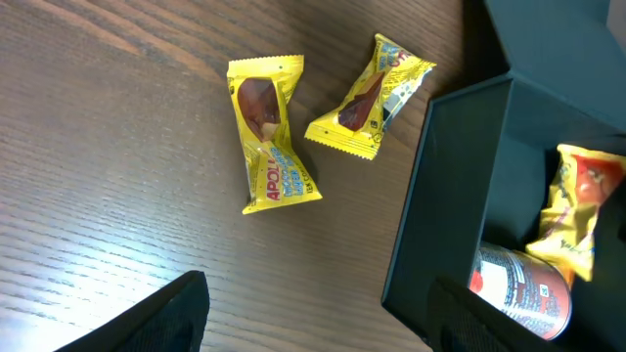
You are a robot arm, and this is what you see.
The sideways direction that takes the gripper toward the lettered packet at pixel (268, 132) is left.
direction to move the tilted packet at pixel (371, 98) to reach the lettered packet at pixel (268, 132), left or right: left
